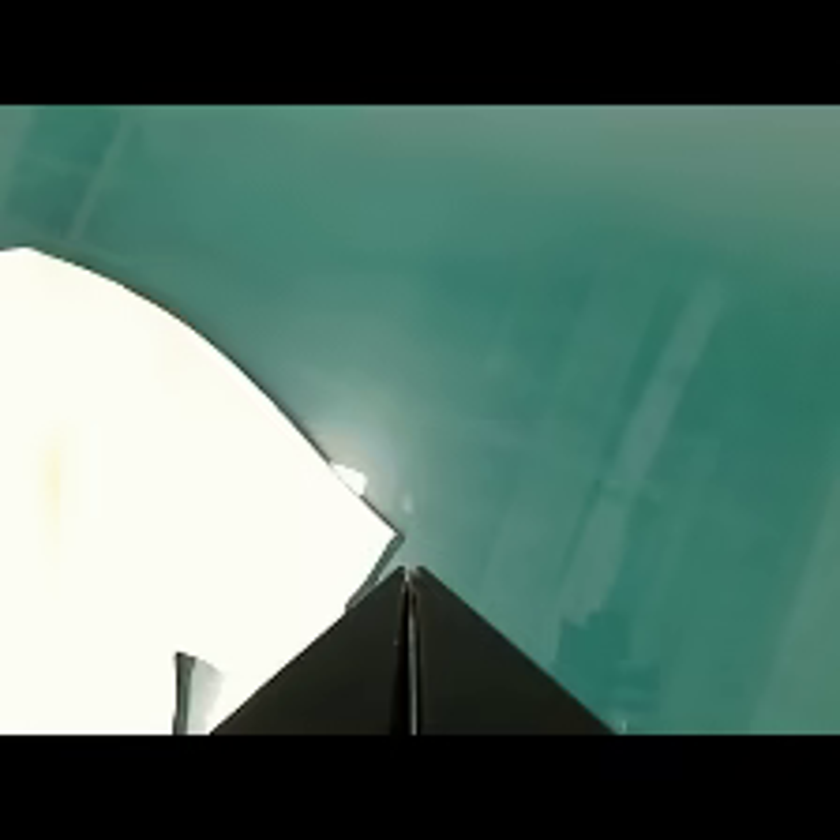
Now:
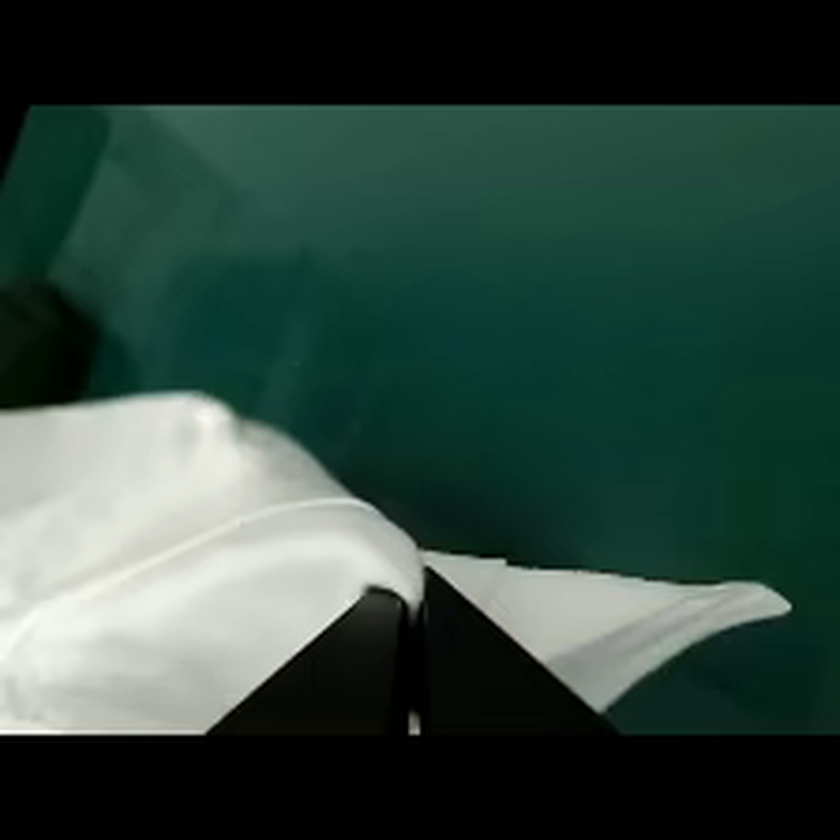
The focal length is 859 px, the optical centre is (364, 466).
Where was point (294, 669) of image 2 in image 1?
on the gripper
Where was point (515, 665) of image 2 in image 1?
on the gripper
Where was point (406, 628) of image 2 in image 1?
on the gripper
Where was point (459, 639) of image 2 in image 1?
on the gripper
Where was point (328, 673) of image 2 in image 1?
on the gripper
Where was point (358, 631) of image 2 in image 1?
on the gripper
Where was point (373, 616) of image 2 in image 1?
on the gripper
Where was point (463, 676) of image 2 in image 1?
on the gripper
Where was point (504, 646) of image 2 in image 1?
on the gripper
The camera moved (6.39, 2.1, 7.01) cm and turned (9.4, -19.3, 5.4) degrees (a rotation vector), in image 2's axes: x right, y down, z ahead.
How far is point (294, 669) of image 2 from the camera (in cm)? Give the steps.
In image 1: it moves with the camera, so can't triangulate
Depth by eye ≈ 12.2 cm
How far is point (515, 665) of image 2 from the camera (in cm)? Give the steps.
In image 1: it moves with the camera, so can't triangulate
Depth by eye ≈ 12.1 cm
